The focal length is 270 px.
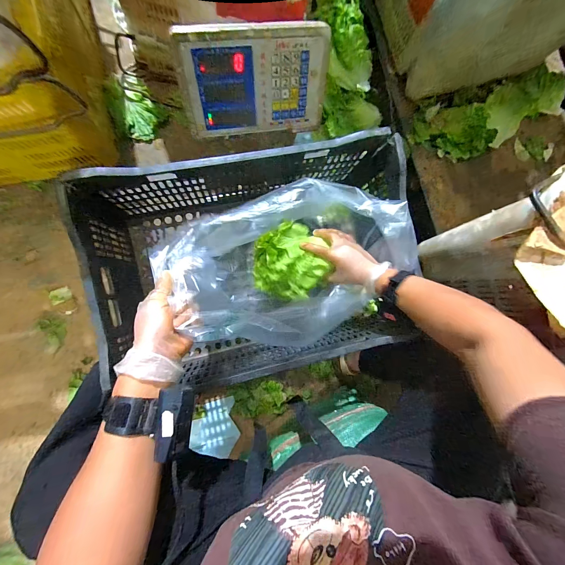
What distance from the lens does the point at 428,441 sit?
0.42 meters

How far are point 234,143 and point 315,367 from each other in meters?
0.70

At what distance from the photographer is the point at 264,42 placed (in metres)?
0.39

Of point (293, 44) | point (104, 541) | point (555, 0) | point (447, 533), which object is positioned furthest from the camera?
point (555, 0)

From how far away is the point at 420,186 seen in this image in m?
0.72

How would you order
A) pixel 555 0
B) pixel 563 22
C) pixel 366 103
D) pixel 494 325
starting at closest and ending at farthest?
pixel 494 325 → pixel 555 0 → pixel 563 22 → pixel 366 103

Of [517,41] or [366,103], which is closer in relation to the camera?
[517,41]

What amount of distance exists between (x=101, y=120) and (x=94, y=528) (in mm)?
778

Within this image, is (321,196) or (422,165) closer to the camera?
(321,196)

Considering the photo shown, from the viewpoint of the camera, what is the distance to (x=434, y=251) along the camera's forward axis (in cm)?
60.9

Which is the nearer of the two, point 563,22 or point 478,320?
point 478,320

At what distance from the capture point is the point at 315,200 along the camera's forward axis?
0.45 m

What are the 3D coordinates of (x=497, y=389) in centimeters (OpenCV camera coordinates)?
(21.6, 10.8, 26.8)

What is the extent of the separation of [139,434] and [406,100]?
0.91m

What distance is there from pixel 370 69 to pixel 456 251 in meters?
0.60

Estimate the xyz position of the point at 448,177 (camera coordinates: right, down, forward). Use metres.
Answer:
(0.451, -0.285, 0.724)

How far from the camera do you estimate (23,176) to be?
2.338 ft

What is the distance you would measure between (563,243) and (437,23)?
1.772 ft

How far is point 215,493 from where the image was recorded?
1.219 feet

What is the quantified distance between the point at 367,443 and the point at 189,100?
66.9 cm

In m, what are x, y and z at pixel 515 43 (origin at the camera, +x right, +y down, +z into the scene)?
(0.492, -0.506, 0.562)

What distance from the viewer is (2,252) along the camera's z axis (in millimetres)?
735

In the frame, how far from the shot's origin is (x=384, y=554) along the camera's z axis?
166 mm
